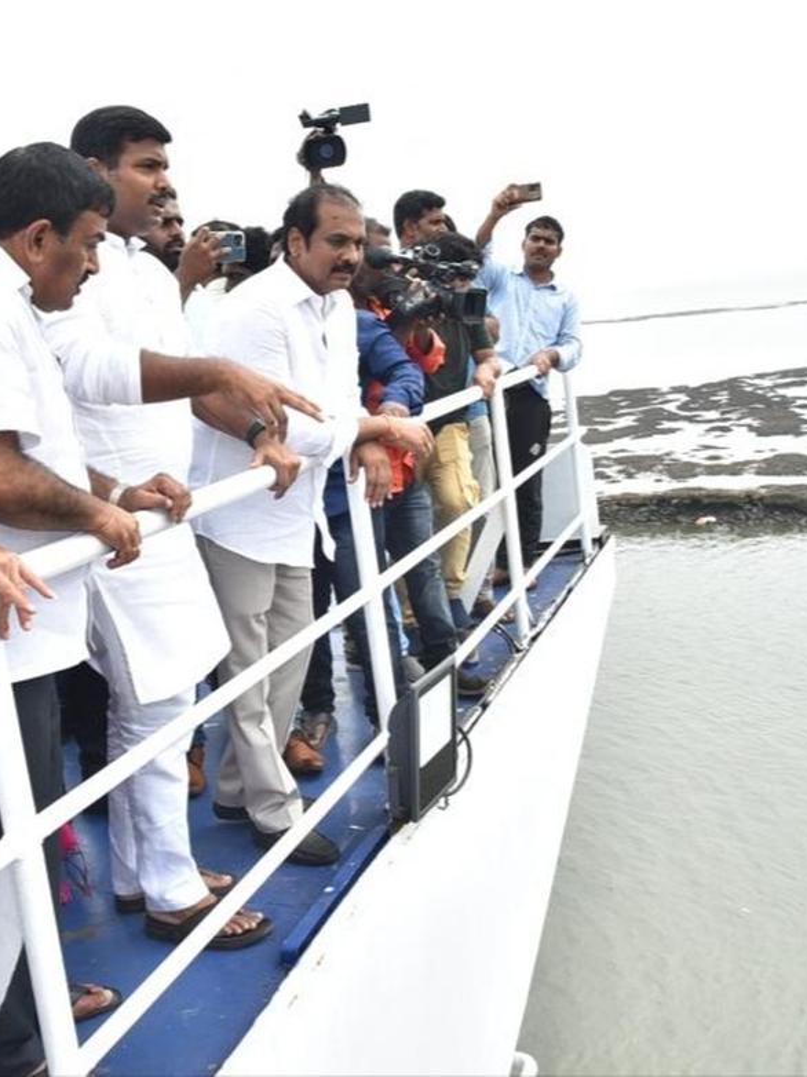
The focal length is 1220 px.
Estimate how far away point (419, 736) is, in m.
2.822
